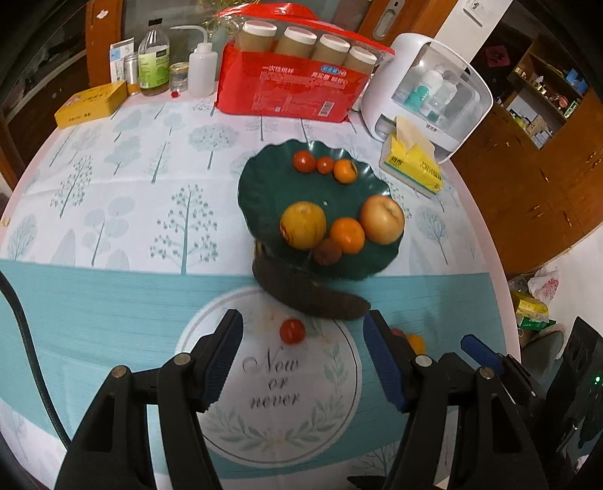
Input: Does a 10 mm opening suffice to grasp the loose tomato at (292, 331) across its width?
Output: no
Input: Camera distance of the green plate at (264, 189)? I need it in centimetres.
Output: 29.9 cm
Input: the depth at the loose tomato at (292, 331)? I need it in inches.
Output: 8.7 in
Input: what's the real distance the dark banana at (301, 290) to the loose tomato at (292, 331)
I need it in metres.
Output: 0.042 m
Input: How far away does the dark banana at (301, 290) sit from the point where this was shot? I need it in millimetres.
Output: 235 mm
